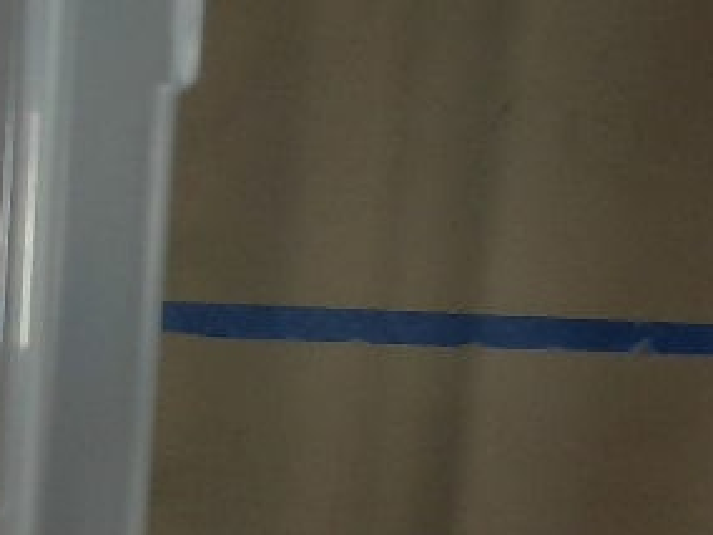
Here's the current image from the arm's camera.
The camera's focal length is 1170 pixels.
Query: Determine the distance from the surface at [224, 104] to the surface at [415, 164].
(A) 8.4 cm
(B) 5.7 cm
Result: (B)
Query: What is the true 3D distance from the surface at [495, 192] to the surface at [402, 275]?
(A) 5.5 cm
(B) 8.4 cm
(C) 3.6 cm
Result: (C)
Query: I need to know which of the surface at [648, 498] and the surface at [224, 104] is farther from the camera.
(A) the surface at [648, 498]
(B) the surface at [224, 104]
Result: (A)
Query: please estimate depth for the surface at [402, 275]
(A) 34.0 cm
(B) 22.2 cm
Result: (A)
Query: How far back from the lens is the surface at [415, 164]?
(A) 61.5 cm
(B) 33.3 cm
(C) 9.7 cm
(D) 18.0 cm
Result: (B)
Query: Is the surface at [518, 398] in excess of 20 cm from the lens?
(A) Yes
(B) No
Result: (A)
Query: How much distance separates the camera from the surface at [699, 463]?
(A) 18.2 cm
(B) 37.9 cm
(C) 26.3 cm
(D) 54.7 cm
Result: (B)
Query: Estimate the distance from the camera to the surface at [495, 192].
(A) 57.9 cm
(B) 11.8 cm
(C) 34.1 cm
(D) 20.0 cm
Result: (C)
